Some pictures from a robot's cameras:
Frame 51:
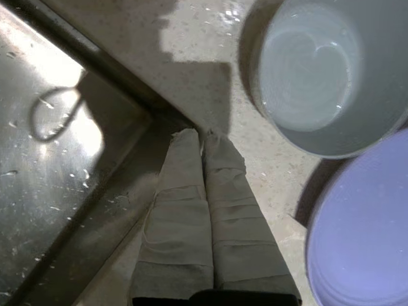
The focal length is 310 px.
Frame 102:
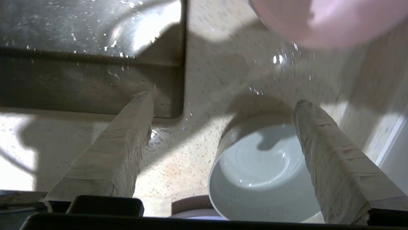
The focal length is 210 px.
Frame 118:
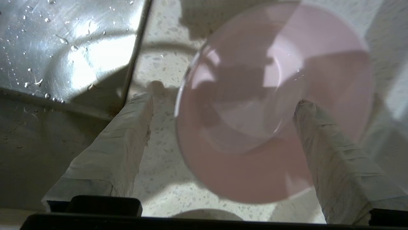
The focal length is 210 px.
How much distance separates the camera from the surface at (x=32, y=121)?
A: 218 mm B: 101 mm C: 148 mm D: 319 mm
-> D
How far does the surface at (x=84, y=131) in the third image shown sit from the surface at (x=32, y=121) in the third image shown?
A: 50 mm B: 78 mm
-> B
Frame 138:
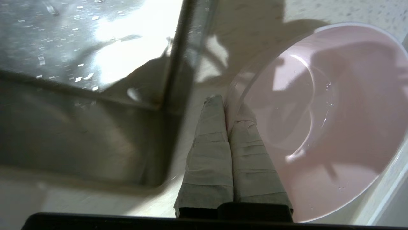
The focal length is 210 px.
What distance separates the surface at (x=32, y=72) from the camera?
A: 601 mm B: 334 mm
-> B
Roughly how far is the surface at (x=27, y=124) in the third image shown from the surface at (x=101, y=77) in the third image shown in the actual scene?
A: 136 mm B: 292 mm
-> A
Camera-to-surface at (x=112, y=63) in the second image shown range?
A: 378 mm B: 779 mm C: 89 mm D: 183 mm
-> A
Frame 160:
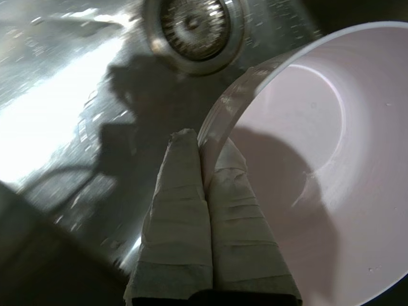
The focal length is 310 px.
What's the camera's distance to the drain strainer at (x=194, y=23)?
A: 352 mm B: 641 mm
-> A
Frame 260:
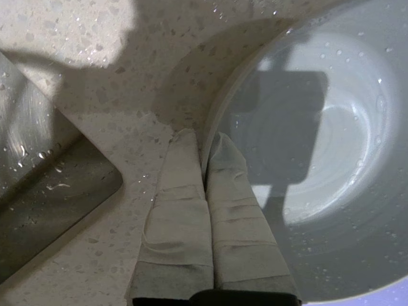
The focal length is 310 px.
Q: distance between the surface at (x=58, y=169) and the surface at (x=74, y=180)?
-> 24 mm
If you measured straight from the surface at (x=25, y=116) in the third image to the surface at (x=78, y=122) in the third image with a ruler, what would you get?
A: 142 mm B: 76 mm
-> B
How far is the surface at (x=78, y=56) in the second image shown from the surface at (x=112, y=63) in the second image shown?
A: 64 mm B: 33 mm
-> A
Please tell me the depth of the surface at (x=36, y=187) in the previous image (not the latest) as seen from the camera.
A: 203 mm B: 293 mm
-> B
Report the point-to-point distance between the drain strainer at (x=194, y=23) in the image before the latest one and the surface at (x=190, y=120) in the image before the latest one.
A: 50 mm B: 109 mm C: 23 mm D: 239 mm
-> B
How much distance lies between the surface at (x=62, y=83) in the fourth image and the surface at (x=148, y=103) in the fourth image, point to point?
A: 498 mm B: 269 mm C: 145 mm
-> C
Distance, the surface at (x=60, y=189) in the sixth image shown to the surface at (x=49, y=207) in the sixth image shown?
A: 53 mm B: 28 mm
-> B
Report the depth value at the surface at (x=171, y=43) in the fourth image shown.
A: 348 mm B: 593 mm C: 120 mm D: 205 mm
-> A
